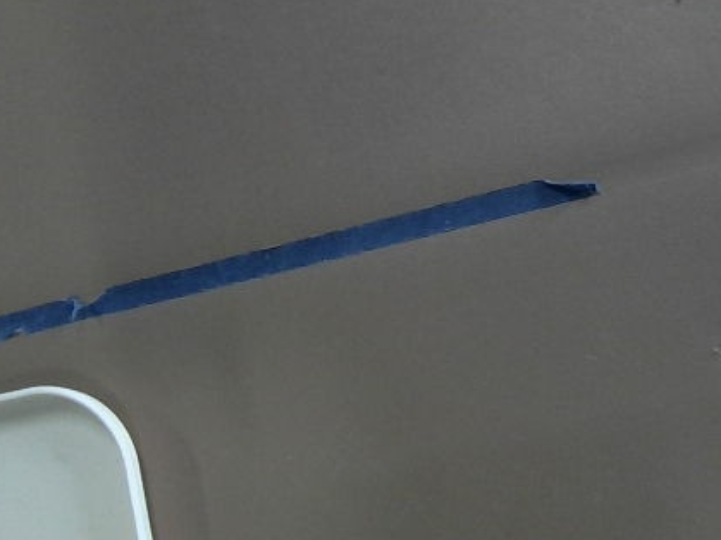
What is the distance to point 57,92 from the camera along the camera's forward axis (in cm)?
32.5

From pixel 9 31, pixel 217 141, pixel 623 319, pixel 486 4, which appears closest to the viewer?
pixel 623 319

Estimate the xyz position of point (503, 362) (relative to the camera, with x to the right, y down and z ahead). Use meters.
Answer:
(0.050, 0.032, 0.273)

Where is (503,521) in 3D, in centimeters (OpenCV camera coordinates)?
(4.9, 8.8, 26.9)

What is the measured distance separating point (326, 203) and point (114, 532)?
0.15 metres

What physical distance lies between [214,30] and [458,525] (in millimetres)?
204

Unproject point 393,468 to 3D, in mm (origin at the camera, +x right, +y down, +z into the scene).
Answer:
(12, 71, 280)

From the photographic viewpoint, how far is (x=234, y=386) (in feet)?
0.97

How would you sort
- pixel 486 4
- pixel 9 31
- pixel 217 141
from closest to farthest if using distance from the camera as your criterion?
1. pixel 486 4
2. pixel 217 141
3. pixel 9 31

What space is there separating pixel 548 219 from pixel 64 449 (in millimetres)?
201

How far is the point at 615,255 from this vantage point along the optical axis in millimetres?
266

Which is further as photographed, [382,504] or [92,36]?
[92,36]

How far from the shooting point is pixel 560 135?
0.27 m

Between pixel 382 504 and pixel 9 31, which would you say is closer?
pixel 382 504

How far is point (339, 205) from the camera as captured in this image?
0.960ft

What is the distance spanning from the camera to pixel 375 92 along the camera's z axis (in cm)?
29.2

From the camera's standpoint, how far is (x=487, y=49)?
0.28 metres

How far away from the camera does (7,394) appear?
305 millimetres

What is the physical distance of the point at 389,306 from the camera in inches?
11.22

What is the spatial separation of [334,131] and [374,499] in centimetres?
13.4

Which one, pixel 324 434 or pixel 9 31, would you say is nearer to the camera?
pixel 324 434

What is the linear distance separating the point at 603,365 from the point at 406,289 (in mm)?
73

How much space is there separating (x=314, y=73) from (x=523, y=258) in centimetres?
10.3
